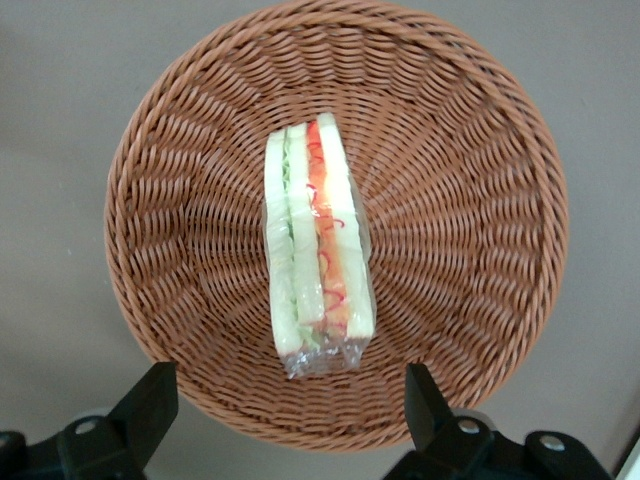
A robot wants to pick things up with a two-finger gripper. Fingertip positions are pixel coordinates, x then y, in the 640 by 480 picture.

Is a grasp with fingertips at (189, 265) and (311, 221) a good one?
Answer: No

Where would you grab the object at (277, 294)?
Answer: [[252, 287], [384, 249]]

